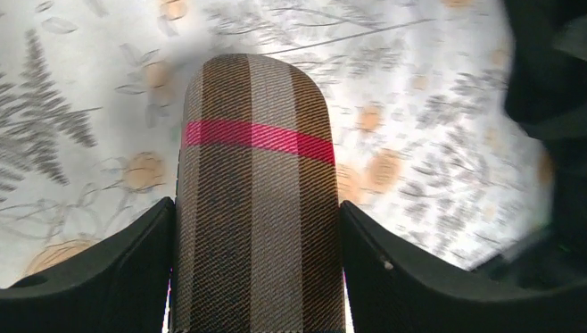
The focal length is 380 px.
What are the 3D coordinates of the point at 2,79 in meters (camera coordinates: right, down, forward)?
(-0.109, -0.033, 0.134)

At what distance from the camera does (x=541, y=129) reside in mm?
320

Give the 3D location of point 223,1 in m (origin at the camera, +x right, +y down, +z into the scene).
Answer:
(-0.033, -0.077, 0.175)

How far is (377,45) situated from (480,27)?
0.103 metres

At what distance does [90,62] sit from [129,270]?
10.0 centimetres

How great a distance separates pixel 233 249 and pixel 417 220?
204 mm

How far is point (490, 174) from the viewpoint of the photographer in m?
0.330

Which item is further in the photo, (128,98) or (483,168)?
(483,168)

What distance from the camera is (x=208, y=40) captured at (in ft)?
0.574

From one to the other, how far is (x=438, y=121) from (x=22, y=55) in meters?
0.250

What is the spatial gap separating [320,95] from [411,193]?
0.149 m

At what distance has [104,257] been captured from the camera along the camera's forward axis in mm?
87

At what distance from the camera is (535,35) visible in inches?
11.77

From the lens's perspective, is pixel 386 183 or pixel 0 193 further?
pixel 386 183

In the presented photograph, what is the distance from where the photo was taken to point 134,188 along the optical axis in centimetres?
16.9

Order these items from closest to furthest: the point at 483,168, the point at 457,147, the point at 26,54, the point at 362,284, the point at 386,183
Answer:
the point at 362,284, the point at 26,54, the point at 386,183, the point at 457,147, the point at 483,168

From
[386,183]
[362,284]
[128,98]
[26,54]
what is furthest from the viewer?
[386,183]

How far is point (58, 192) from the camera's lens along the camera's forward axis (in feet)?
0.500

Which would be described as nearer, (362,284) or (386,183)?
(362,284)

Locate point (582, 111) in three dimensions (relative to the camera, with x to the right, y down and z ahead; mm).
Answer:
(216, -41, 299)

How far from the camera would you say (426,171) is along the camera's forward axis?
28.3 centimetres

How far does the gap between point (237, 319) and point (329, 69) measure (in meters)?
0.151

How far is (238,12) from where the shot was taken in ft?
0.593
